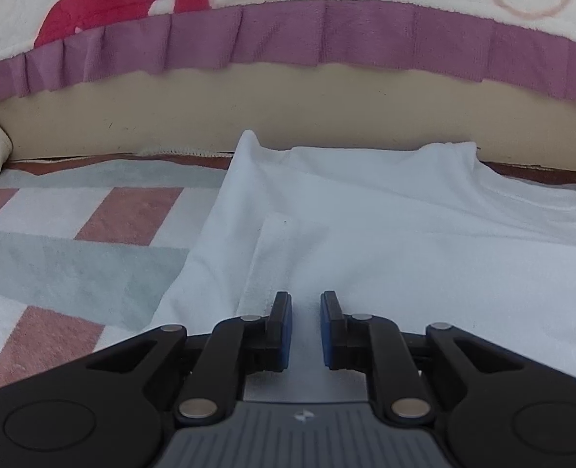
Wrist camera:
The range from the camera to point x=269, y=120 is 278mm.
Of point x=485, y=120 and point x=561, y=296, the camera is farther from point x=485, y=120.
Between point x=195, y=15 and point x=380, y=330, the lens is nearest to point x=380, y=330.
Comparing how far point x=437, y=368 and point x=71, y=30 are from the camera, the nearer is point x=437, y=368.
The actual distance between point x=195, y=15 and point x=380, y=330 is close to 247mm.
